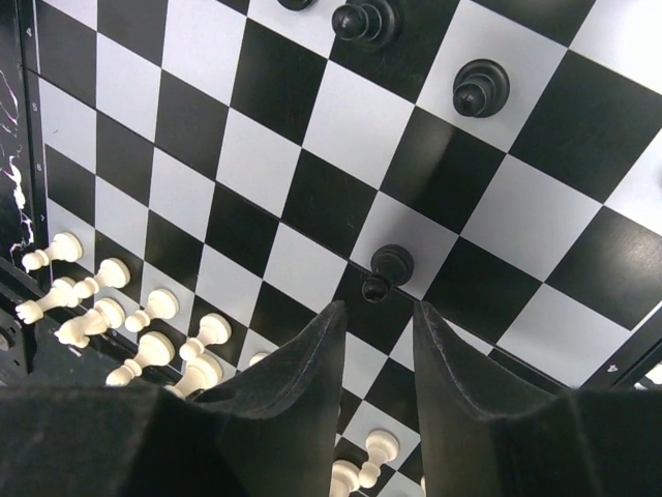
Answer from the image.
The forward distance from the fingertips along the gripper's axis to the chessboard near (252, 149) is 55mm.
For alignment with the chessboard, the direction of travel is left.
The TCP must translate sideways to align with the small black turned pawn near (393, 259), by 5mm to the right.
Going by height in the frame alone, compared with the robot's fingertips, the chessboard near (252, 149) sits higher.
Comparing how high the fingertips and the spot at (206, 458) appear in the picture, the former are higher.
